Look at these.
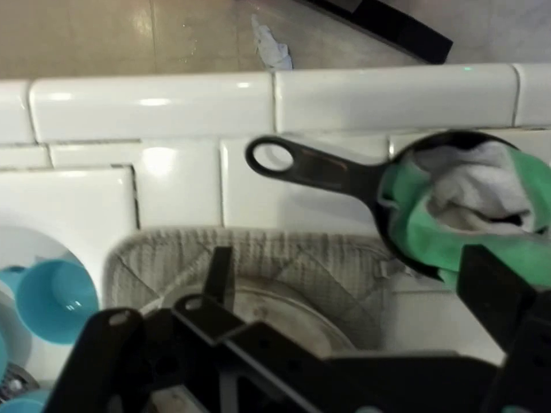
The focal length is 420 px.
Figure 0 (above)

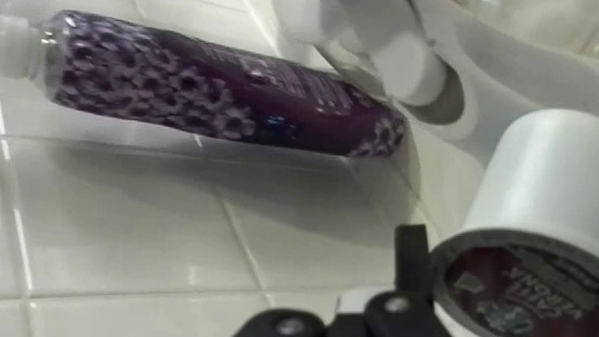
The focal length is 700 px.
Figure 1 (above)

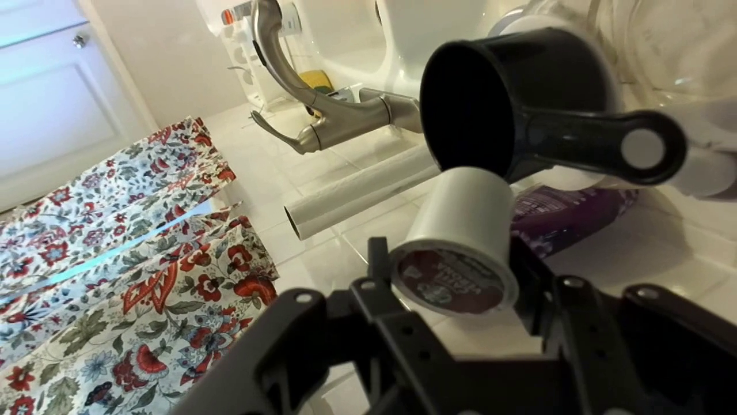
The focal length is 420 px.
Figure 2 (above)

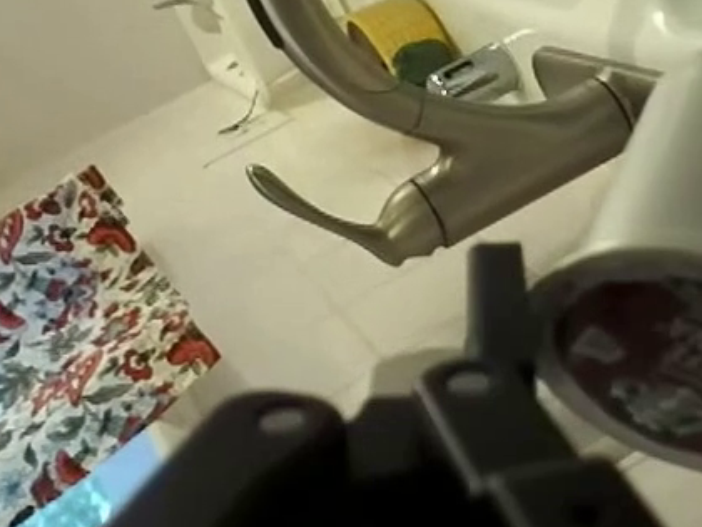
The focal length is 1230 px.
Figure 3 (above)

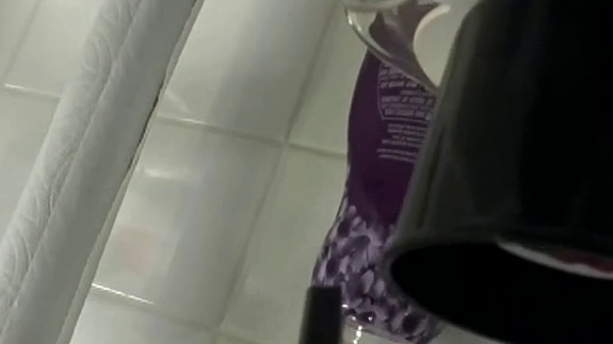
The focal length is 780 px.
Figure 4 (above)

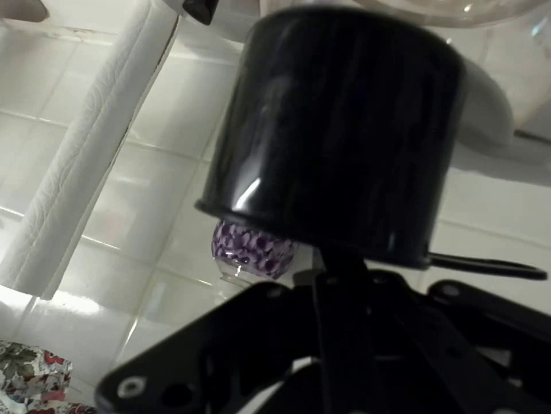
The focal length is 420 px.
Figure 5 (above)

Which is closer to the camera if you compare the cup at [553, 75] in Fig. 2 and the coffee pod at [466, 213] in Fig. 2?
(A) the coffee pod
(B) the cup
(A)

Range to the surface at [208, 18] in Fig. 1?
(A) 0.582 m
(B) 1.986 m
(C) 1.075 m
(A)

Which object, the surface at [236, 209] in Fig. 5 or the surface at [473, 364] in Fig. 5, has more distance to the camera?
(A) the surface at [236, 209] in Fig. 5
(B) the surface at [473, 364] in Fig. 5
(A)

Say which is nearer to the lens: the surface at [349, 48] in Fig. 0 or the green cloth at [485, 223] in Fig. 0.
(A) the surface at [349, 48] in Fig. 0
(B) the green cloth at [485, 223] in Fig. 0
(B)

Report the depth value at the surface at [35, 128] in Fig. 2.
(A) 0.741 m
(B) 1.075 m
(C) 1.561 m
(B)

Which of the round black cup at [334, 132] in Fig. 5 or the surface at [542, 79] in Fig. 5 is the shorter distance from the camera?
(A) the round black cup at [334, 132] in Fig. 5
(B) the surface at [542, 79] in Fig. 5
(A)

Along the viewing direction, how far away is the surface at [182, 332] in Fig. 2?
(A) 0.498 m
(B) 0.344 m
(B)

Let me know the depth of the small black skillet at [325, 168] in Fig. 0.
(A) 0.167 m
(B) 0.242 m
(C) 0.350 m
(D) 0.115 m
(B)

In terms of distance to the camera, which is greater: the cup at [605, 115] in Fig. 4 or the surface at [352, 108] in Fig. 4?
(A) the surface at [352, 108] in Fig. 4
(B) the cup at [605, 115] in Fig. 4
(A)

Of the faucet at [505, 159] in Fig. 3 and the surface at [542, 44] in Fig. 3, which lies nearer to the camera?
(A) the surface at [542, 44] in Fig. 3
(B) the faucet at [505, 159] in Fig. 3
(B)

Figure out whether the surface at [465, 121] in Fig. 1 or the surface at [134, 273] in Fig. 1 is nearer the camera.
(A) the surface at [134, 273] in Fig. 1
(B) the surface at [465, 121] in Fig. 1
(B)

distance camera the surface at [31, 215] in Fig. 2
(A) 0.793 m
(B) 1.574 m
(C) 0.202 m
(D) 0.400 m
(A)

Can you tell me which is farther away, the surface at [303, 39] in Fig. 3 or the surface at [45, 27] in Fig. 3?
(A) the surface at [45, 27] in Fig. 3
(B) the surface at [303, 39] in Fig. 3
(A)

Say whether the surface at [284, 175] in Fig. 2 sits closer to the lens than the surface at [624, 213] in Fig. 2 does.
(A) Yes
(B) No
(B)

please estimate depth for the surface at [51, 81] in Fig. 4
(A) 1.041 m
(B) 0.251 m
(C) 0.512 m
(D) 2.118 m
(C)

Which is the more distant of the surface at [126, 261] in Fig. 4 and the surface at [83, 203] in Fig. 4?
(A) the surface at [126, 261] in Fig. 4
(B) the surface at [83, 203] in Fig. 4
(A)

